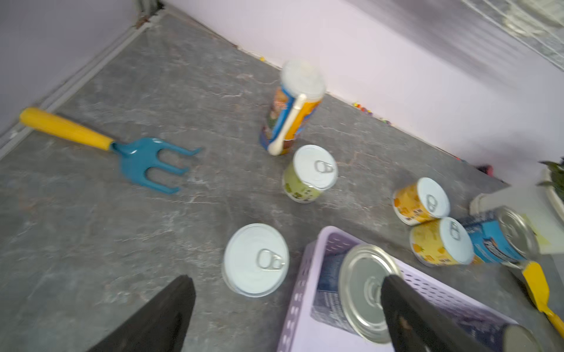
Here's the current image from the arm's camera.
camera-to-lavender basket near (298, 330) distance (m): 0.198
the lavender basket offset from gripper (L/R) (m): 0.014 right
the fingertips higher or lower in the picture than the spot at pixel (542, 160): lower
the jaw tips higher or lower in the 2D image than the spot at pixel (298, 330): higher
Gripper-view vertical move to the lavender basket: down
